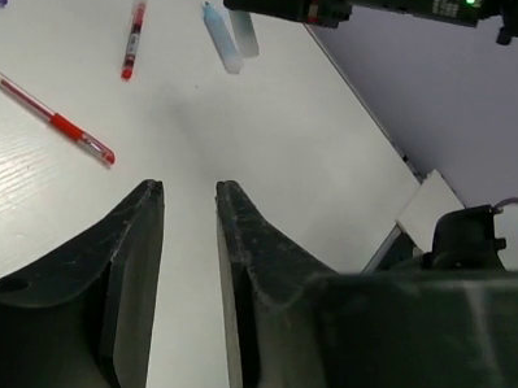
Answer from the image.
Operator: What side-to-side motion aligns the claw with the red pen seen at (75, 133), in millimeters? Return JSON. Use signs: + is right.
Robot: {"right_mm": -106}
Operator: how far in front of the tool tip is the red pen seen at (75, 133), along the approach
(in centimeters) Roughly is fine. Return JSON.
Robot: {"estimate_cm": 19}
